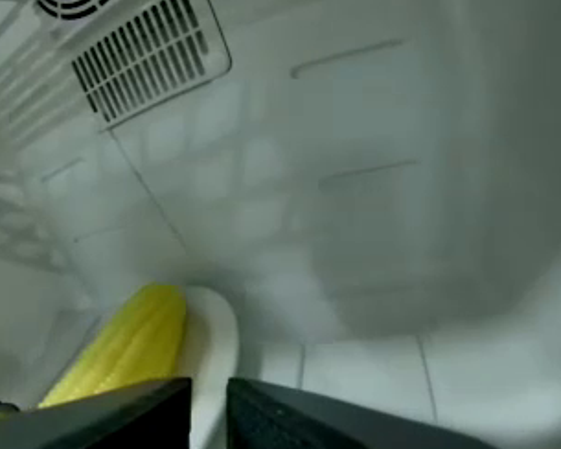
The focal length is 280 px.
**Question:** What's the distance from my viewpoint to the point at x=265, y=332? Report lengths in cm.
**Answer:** roughly 17.1 cm

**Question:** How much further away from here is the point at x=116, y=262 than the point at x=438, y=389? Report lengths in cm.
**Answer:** roughly 9.3 cm

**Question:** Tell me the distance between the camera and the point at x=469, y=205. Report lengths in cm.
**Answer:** roughly 14.3 cm

